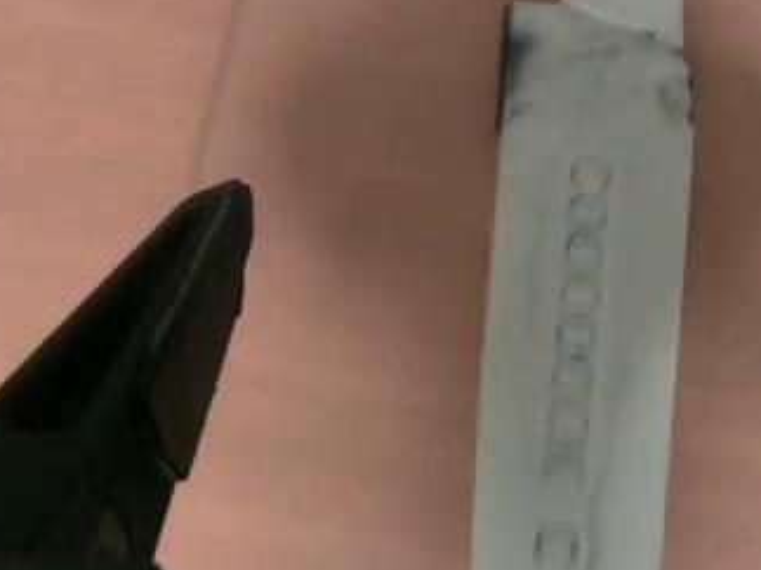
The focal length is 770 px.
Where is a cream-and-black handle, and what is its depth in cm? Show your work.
Pixel: (592, 340)
Endpoints: (495, 207), (690, 221)
Size in pixels = sqrt((690 - 495)^2 + (221 - 207)^2) = 196 px
True size ≈ 4.5 cm
Distance from the camera = focal length * true size / size in pixels = 770 * 4.5 / 196 = 17.7 cm
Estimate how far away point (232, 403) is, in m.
0.19
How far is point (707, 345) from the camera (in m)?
0.19
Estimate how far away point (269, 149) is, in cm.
20.1
